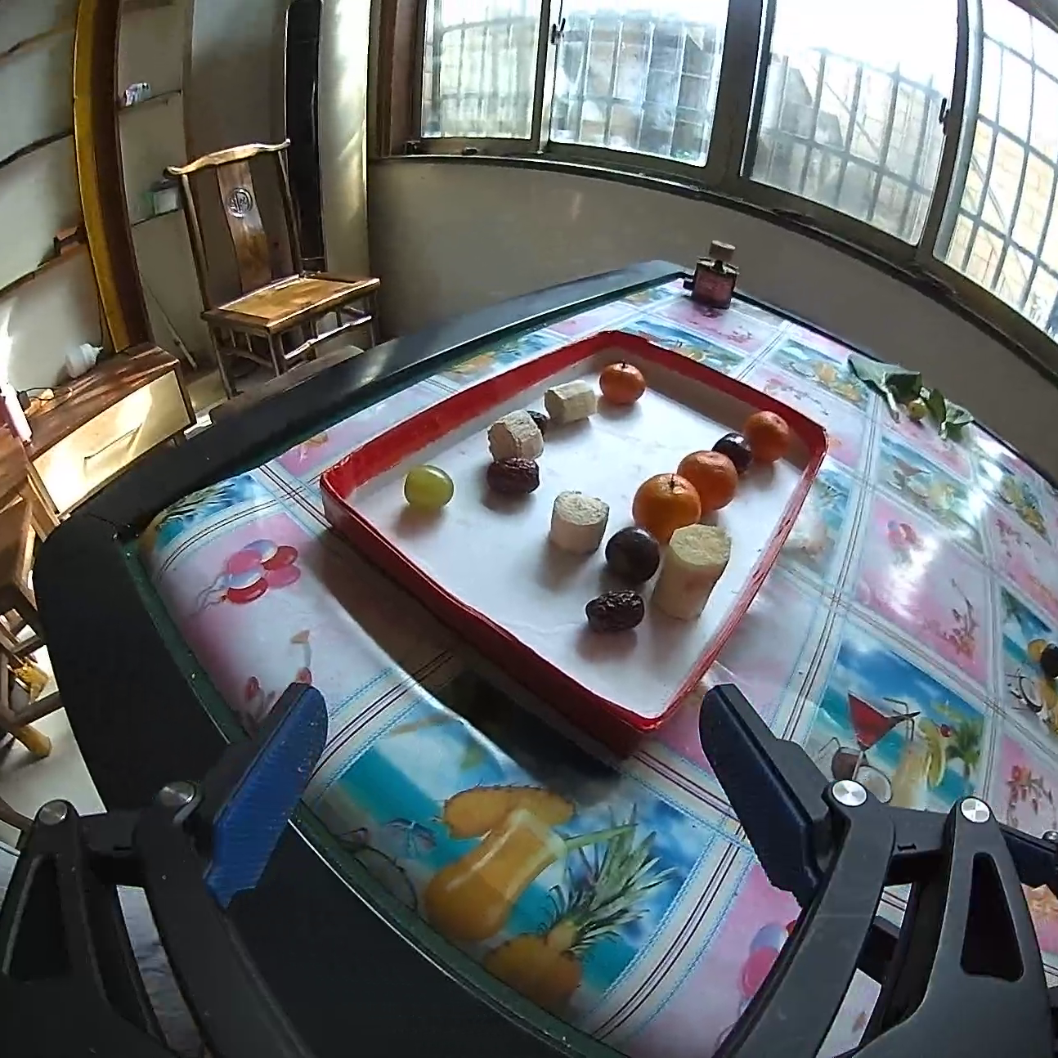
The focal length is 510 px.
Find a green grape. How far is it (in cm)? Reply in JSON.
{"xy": [429, 487], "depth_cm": 26.3}
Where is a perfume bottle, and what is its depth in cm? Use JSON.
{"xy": [715, 273], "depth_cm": 56.2}
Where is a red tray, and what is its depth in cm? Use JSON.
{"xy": [484, 565], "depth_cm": 25.1}
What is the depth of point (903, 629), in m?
0.237
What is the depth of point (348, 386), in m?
0.362
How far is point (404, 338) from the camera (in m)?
0.427
